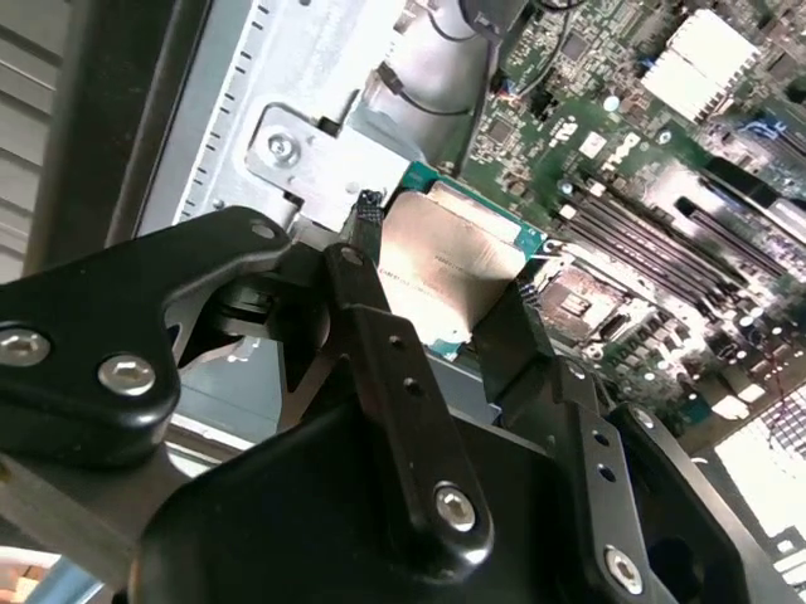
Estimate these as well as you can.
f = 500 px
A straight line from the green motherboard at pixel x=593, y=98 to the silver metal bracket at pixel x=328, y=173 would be 17 cm long.
